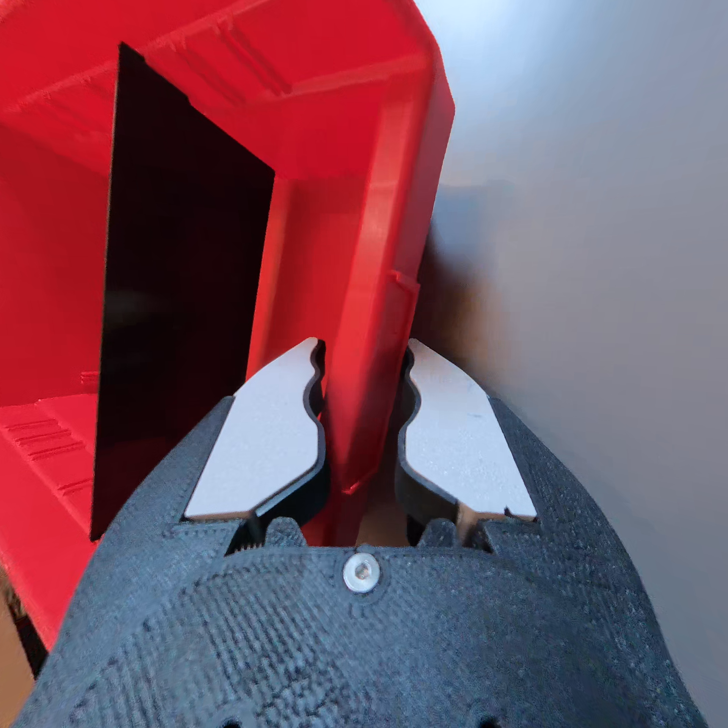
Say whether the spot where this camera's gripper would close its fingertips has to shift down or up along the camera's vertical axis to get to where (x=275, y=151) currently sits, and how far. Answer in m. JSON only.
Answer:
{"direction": "up", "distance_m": 0.091}

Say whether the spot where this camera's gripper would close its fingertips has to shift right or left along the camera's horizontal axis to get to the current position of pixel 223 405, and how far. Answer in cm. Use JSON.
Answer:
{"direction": "left", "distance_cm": 4.1}

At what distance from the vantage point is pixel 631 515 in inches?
4.25

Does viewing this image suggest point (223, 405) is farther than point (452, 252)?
No

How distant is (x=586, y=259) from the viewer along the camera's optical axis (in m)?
0.113

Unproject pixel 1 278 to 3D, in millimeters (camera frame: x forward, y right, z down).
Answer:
(211, -250, -59)

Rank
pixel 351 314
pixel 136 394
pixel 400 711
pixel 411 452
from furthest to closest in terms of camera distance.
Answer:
1. pixel 136 394
2. pixel 351 314
3. pixel 411 452
4. pixel 400 711

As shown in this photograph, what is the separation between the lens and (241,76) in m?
0.104

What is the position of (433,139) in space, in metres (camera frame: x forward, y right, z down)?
(0.094, 0.021, -0.069)

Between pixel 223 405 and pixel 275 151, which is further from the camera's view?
pixel 275 151

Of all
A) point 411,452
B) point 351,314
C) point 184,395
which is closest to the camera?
point 411,452

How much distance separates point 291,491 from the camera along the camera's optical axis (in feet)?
0.219

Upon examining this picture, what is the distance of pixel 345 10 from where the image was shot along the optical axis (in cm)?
7.5

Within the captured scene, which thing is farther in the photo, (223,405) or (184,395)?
(184,395)

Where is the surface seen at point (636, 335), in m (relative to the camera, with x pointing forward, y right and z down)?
(0.106, 0.095, -0.010)

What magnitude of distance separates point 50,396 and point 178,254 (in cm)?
21.6

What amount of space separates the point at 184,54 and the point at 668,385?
0.641 feet

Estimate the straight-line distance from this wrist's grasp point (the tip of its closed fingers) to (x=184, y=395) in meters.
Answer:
0.095

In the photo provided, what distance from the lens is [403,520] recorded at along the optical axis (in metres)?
0.151

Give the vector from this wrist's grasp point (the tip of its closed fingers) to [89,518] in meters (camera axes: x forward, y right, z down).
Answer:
(0.003, -0.133, 0.084)

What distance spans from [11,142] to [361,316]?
0.280m

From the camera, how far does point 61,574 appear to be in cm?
12.3

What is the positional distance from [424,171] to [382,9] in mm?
36

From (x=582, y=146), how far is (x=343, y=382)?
124 millimetres

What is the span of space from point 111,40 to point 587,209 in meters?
0.178

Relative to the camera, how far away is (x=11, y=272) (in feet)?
0.698

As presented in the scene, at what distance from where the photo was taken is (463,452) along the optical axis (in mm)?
76
